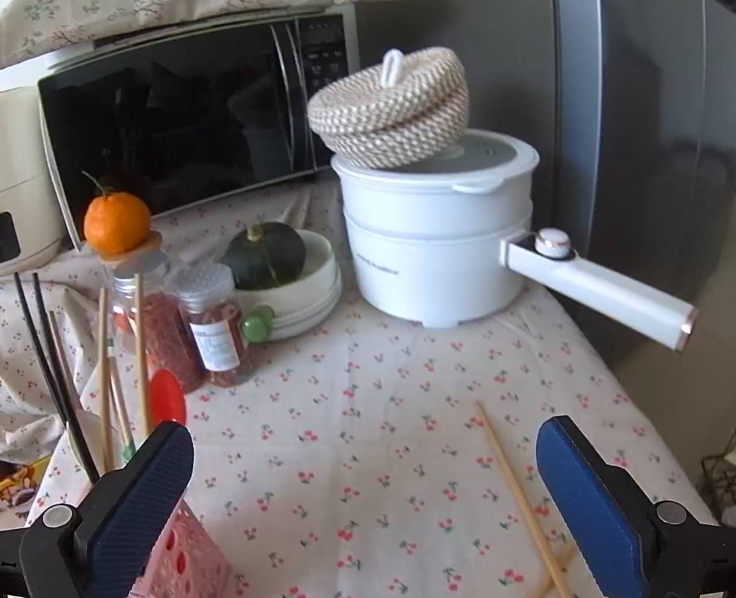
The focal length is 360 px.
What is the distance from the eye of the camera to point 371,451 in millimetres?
366

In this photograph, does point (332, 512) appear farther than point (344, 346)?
No

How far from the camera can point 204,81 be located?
516 mm

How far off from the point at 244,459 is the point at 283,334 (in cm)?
16.1

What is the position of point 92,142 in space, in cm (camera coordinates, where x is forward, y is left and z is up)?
(47.0, 36.8, 20.7)

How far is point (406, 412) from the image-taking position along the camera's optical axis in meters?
0.401

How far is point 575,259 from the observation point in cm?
39.6

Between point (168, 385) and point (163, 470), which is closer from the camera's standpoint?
point (163, 470)

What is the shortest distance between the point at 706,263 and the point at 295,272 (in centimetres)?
117.2

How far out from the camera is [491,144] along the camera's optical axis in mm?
494

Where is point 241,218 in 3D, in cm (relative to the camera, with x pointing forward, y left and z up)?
(66.9, 20.1, 12.7)

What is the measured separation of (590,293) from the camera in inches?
14.63

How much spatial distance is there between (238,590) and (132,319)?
269 millimetres

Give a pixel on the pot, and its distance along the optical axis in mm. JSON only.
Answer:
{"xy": [437, 233], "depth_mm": 427}

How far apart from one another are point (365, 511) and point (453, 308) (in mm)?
248

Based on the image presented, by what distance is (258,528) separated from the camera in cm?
30.4

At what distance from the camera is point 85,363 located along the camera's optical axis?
1.858ft
